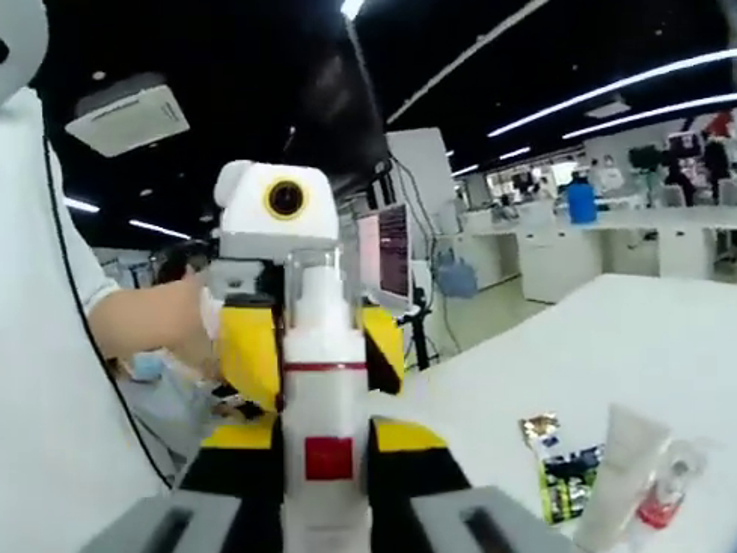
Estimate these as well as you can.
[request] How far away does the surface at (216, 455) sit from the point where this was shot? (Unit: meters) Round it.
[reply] approximately 0.07 m
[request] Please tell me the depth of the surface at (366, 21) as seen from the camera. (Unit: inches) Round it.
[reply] approximately 83 in
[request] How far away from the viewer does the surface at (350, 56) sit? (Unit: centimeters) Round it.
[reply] approximately 49 cm
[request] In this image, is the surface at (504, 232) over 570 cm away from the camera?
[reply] nope
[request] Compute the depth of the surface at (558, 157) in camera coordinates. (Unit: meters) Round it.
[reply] approximately 4.65 m
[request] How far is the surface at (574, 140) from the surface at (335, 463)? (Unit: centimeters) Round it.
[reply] approximately 605 cm
